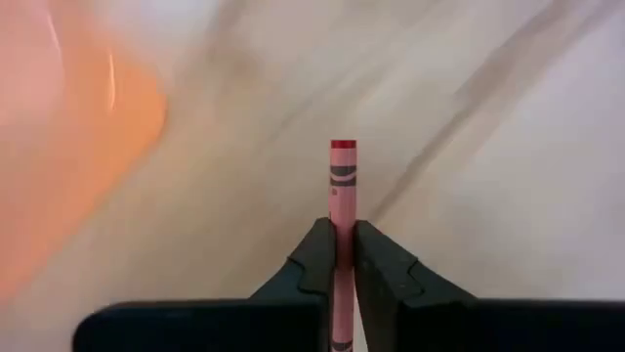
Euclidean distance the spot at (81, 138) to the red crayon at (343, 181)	13.8 cm
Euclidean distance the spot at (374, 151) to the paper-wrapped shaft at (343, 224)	5.5 cm
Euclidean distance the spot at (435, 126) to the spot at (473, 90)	2.3 cm
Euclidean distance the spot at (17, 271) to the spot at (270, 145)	14.3 cm
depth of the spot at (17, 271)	15.6 cm
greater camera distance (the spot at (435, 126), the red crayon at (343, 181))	The spot at (435, 126)
